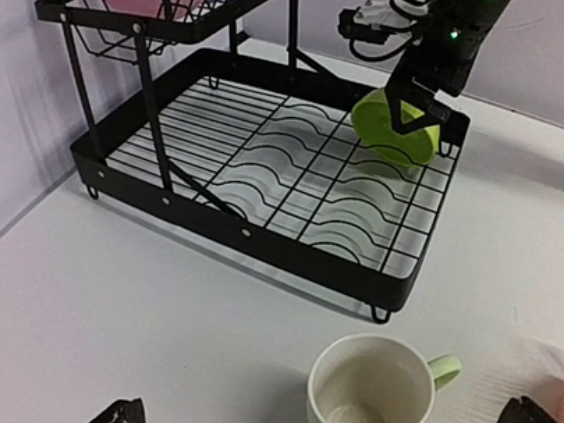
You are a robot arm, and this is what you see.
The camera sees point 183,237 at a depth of 513 mm.
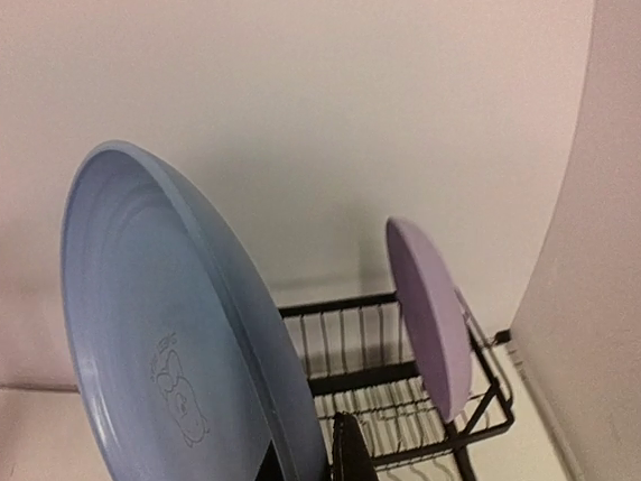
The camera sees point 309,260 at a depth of 533 mm.
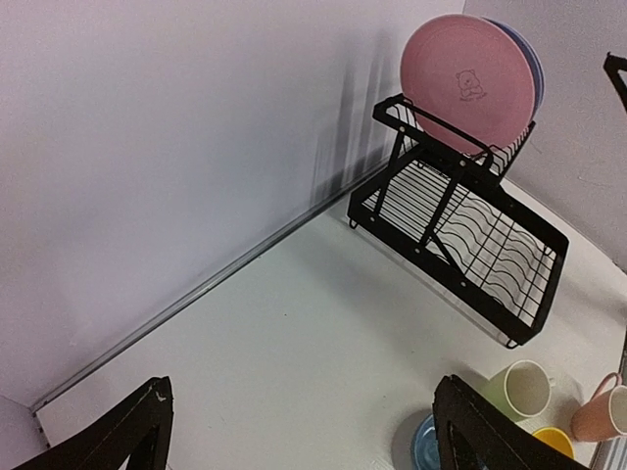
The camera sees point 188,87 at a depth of 325 mm.
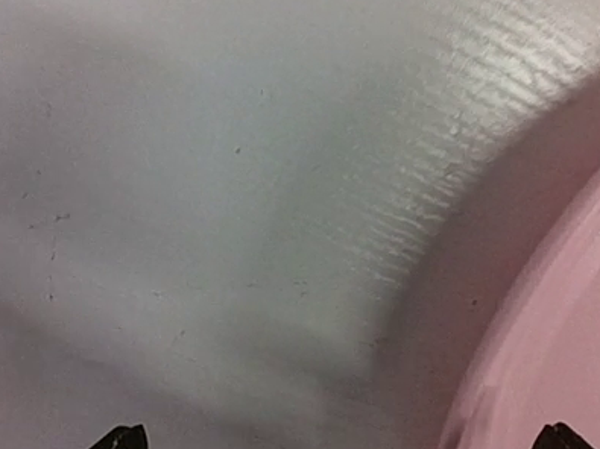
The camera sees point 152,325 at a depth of 116 mm.
